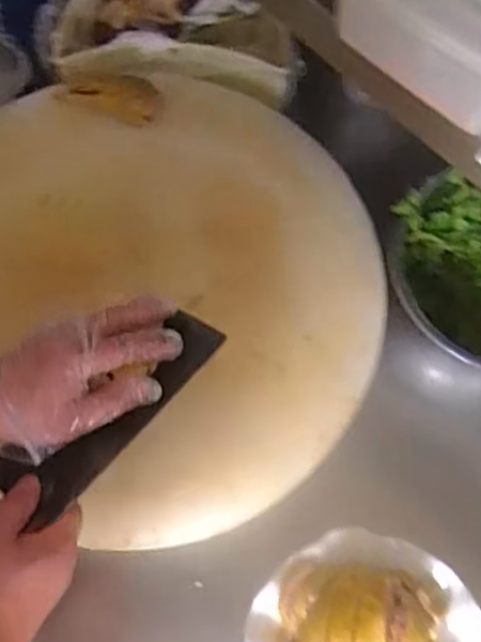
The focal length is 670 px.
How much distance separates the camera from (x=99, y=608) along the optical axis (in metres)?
0.651

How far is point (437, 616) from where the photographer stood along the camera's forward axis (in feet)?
1.809

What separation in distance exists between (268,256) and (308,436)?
171 millimetres

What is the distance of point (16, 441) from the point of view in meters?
0.499

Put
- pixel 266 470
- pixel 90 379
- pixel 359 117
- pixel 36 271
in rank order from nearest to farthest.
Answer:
pixel 90 379, pixel 266 470, pixel 36 271, pixel 359 117

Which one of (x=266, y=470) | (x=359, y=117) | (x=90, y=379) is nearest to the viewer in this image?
(x=90, y=379)

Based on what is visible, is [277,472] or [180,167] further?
[180,167]

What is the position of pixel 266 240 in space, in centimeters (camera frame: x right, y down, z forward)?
(2.4, -7.4, 64.2)

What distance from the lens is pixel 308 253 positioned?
63.6 cm

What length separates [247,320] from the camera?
0.610 meters

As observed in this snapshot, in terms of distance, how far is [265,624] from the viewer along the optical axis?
1.830 ft

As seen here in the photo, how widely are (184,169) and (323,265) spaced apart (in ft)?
0.553

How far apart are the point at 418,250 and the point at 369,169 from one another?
0.118 m

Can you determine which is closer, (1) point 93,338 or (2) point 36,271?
(1) point 93,338

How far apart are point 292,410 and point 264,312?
9.2 centimetres

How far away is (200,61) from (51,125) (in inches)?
6.62

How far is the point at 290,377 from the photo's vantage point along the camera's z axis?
1.958ft

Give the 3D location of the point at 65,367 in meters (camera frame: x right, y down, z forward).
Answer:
(-0.128, 0.035, 0.493)

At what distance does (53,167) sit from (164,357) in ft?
0.835

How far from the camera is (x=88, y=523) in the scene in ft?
1.793

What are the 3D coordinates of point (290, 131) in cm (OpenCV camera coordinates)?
(5.0, -18.9, 70.6)

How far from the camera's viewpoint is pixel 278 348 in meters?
0.603

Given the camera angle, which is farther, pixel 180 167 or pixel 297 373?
pixel 180 167
